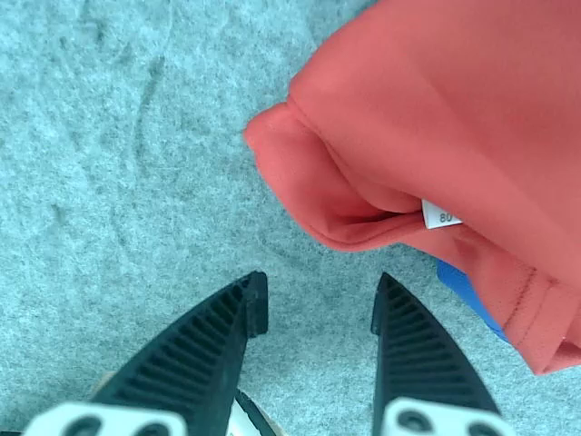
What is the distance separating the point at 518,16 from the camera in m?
0.124

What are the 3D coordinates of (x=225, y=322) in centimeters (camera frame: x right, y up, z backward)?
(-2.0, -2.8, -11.0)

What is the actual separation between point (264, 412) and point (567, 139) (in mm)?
210

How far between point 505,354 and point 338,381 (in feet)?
0.317

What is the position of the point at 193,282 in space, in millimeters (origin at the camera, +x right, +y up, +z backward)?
(-55, -33, -211)

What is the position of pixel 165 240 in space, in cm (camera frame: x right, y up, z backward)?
(-6.6, -1.1, -20.2)

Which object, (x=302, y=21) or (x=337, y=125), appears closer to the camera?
(x=337, y=125)

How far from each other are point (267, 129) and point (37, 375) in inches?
8.02

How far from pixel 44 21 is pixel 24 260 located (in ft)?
0.373

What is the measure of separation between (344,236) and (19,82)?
15.2 cm

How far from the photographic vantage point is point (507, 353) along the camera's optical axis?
9.25 inches

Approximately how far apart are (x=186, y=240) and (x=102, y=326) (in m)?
0.072

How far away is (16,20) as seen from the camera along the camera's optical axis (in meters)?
0.165

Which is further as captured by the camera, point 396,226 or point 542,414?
point 542,414

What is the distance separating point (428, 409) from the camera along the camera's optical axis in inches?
2.89

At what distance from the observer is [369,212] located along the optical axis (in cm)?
15.1

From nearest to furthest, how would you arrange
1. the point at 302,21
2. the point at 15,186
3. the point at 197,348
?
the point at 197,348, the point at 302,21, the point at 15,186

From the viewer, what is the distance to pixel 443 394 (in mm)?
84

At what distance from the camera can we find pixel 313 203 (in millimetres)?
148

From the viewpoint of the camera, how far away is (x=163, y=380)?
8.5cm

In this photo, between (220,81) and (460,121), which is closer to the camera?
(460,121)

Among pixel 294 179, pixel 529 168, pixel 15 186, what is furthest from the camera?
pixel 15 186

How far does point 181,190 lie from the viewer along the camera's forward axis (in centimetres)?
19.3
